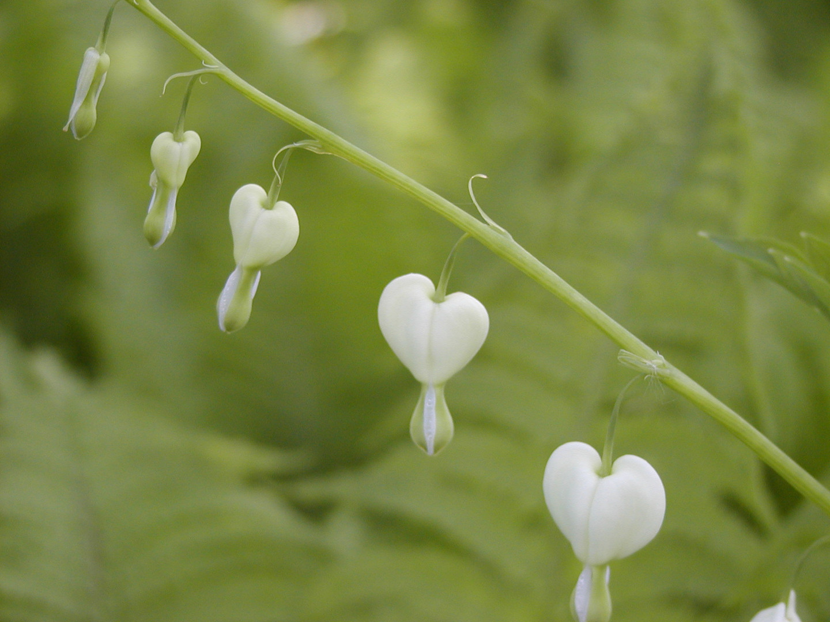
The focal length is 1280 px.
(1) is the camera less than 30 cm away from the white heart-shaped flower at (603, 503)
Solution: yep
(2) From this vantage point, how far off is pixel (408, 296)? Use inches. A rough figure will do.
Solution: about 8 in
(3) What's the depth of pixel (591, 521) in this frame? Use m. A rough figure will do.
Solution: about 0.19 m
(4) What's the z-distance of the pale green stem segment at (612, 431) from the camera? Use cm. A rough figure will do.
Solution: about 18 cm
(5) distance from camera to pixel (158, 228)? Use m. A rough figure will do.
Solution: about 0.21 m
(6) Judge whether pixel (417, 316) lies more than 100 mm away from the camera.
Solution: yep
